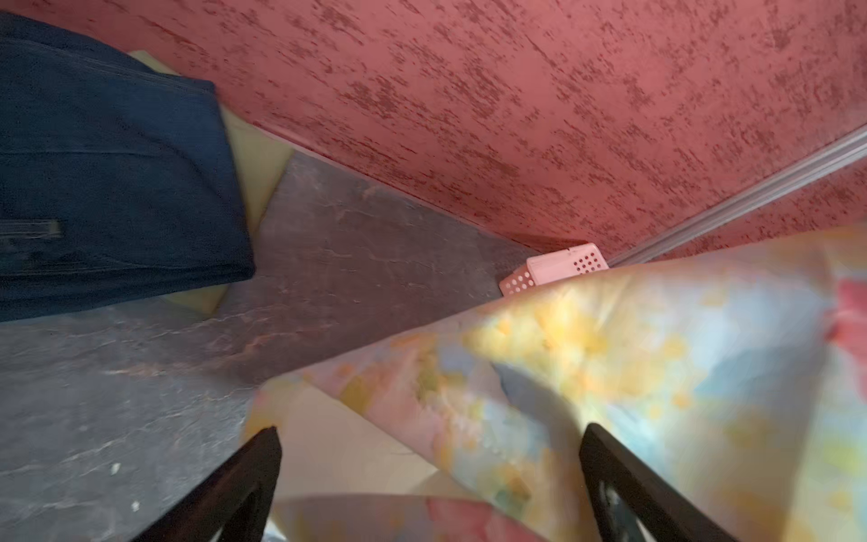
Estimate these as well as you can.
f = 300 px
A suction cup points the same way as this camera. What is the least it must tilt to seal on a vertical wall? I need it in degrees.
~43°.
